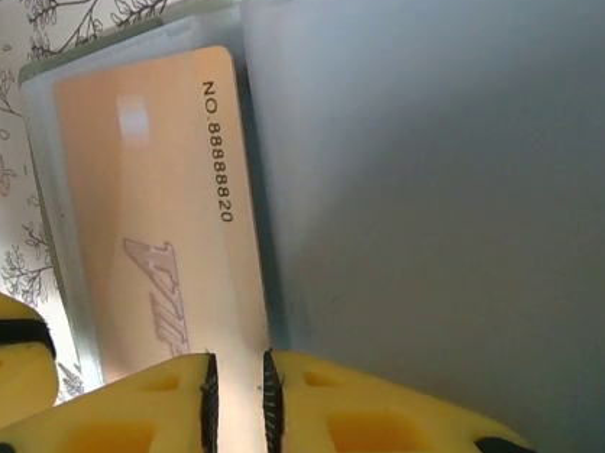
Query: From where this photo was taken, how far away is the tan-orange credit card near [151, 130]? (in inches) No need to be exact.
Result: Roughly 4 in
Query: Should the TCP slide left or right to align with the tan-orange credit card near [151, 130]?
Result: Left
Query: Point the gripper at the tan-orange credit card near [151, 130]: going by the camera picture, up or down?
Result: Up
